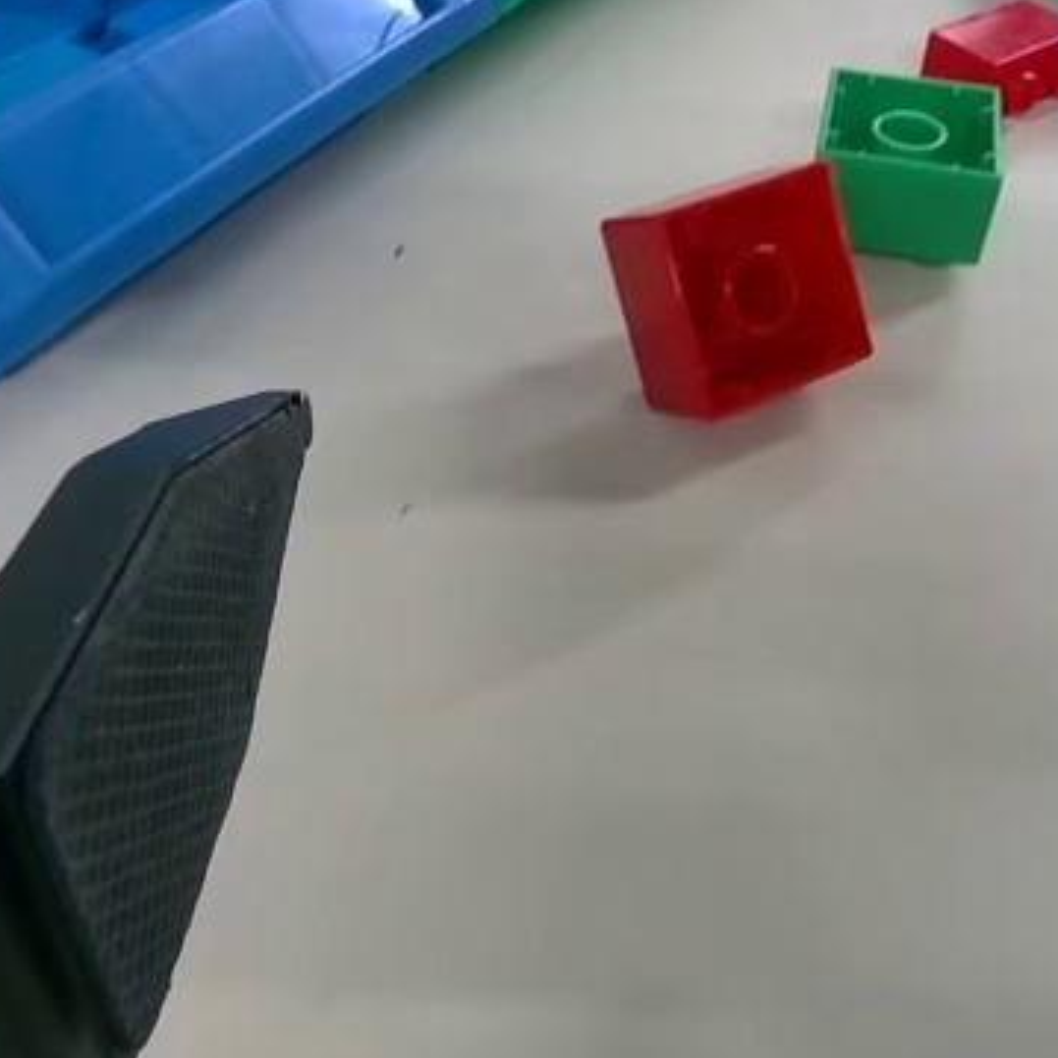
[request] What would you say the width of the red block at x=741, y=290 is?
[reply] Close to 4 centimetres.
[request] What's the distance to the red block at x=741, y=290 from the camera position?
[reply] Approximately 18 centimetres.
